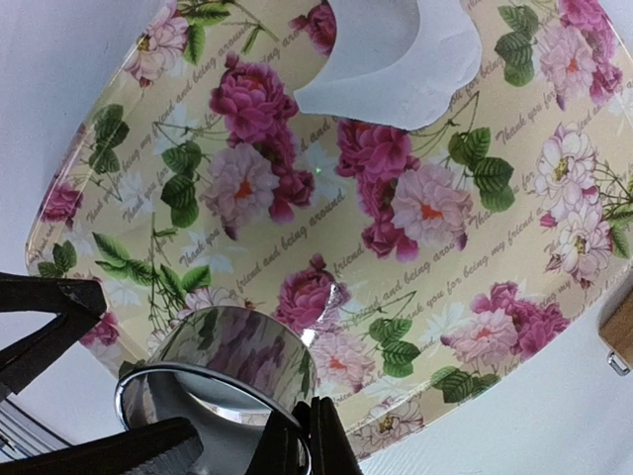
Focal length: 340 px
dist the dough at (396, 59) to the surface at (59, 443) (cm):
40
depth to the dough at (396, 59) (cm):
11
the surface at (359, 60) z distance from camera (cm):
11
depth at the surface at (435, 272) (cm):
13
depth reading for the surface at (59, 443) (cm):
23
the surface at (102, 23) z distance from camera (cm):
12
camera-to-surface at (361, 41) distance (cm):
11
distance from camera to the surface at (462, 266) (cm):
13
